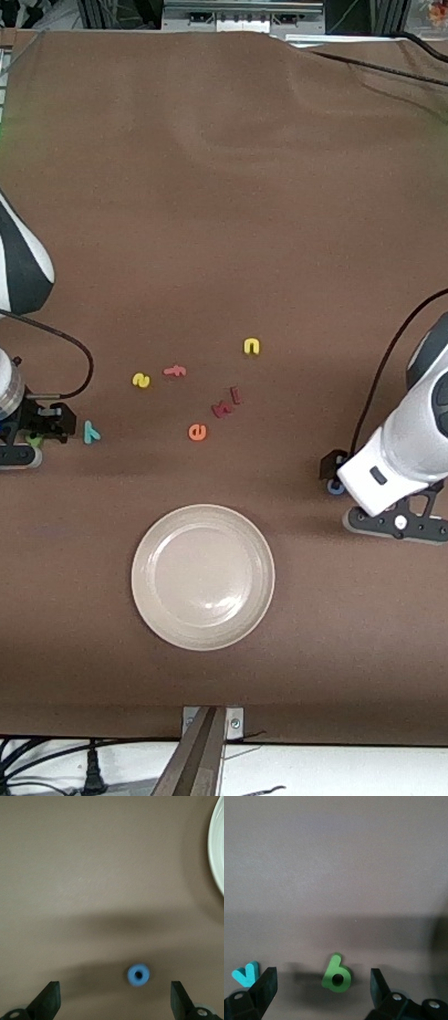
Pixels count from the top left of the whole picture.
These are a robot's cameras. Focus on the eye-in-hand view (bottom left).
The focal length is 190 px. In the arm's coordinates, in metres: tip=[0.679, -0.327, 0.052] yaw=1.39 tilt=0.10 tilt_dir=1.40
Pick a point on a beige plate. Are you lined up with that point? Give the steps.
Beige plate: pixel (223, 869)
Going straight down, the gripper lands at: (114, 961)
Gap right in the picture ~ 0.134 m
Gap up in the picture ~ 0.109 m
Picture right, in the arm's axes = (cos(yaw), sin(yaw)) = (cos(1.39), sin(1.39)) = (0.180, 0.984)
Picture up, in the arm's axes = (-sin(yaw), cos(yaw)) = (-0.984, 0.180)
Move = gap right * picture right + gap up * picture up = 0.134 * (0.180, 0.984) + 0.109 * (-0.984, 0.180) = (-0.083, 0.151) m
New position = tip + move = (0.679, -0.327) + (-0.083, 0.151) = (0.596, -0.176) m
Distance to move = sqrt((-0.083)**2 + 0.151**2) = 0.172 m
Lined up (within 0.02 m)? 0.172 >= 0.02, so no
